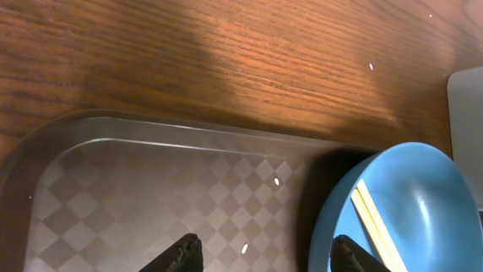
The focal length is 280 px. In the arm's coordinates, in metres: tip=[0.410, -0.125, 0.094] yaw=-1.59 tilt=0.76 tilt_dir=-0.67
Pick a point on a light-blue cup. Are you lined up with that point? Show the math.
Light-blue cup: at (410, 174)
Where the gripper would land, going straight down: (188, 218)
Error right in the picture ≈ 0.205 m
Error up in the picture ≈ 0.036 m
Picture right, in the arm's axes = (cos(yaw), sin(yaw)) = (cos(-1.59), sin(-1.59)) = (-0.019, -1.000)
Picture up, in the arm's axes = (-sin(yaw), cos(yaw)) = (1.000, -0.019)
Move = error right · picture right + error up · picture up = 0.205 · (-0.019, -1.000) + 0.036 · (1.000, -0.019) = (0.032, -0.206) m
New position = tip + move = (0.410, -0.125) + (0.032, -0.206) = (0.442, -0.331) m
Length of the move = √(0.032² + (-0.206)²) = 0.208 m
Lined up (within 0.02 m)? 0.208 ≥ 0.02, so no
